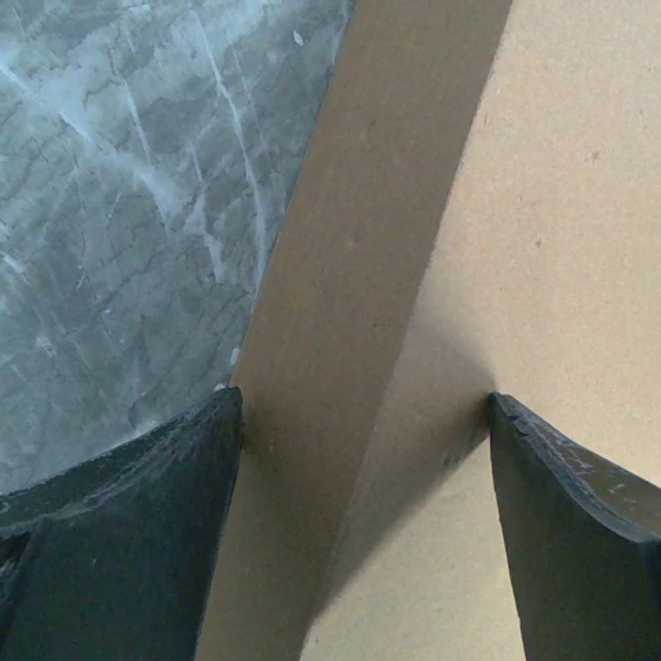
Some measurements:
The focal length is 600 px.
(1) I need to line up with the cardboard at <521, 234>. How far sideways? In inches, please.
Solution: 1.4 in to the right.
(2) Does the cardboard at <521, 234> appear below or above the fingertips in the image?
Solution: Above.
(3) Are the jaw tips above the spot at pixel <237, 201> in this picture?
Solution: No.
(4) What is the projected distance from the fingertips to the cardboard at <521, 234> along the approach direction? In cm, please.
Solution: Approximately 2.3 cm.
